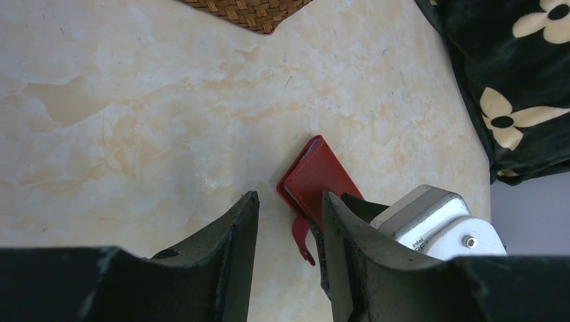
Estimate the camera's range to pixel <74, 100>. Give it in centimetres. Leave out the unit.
18.6
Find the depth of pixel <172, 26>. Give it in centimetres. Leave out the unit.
22.6
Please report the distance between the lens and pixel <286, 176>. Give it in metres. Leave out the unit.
0.287
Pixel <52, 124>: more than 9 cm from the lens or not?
Yes.
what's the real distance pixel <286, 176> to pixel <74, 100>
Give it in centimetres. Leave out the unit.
17.8
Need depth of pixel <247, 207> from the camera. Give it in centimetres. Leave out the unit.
11.8
